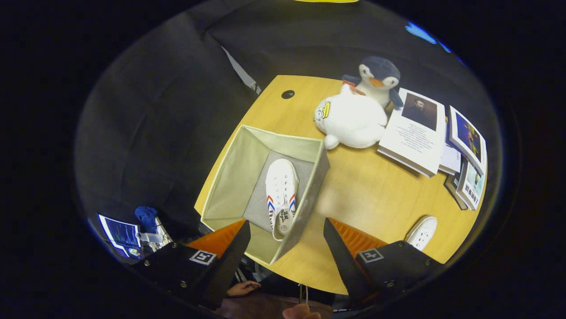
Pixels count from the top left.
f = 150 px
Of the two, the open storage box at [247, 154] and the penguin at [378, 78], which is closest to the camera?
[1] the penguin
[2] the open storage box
[1] the penguin

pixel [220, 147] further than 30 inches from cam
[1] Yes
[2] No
[1] Yes

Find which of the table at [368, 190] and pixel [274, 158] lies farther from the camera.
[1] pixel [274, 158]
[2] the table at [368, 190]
[1] pixel [274, 158]

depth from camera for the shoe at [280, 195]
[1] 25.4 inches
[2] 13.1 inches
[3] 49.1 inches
[2] 13.1 inches

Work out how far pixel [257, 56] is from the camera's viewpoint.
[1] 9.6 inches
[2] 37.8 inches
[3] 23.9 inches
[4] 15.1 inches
[3] 23.9 inches

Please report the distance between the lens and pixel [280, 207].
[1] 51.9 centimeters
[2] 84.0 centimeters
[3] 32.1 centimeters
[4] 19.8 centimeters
[3] 32.1 centimeters

